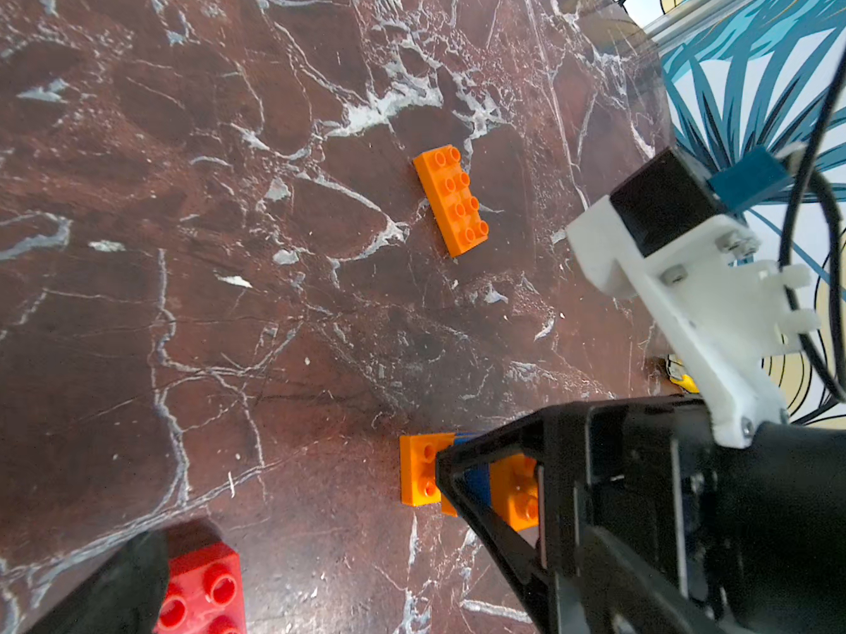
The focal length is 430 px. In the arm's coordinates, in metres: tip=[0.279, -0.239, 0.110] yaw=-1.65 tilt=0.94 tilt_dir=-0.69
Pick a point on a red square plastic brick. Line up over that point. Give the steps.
Red square plastic brick: pixel (200, 628)
Where the gripper would land: (218, 495)
Gap right in the picture ~ -0.009 m
Gap up in the picture ~ -0.036 m
Picture right, in the arm's axes = (cos(yaw), sin(yaw)) = (cos(-1.65), sin(-1.65)) = (-0.079, -0.997)
Picture up, in the arm's axes = (-sin(yaw), cos(yaw)) = (0.997, -0.079)
Move = gap right * picture right + gap up * picture up = -0.009 * (-0.079, -0.997) + (-0.036) * (0.997, -0.079) = (-0.035, 0.012) m
Target = tip + move = (0.279, -0.239) + (-0.035, 0.012) = (0.244, -0.227) m
Length of the move = sqrt((-0.035)**2 + 0.012**2) = 0.037 m
Lined up before moving (within 0.02 m)? 0.037 >= 0.02, so no
